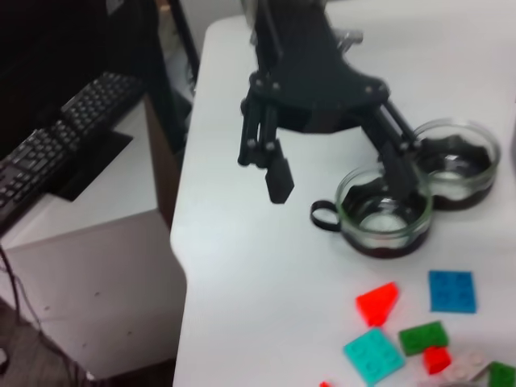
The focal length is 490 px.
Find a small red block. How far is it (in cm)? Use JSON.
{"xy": [436, 356], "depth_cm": 33.3}
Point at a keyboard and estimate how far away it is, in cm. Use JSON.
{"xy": [29, 169], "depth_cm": 83.4}
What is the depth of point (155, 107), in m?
1.05
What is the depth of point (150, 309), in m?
0.94
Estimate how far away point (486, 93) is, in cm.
50.7
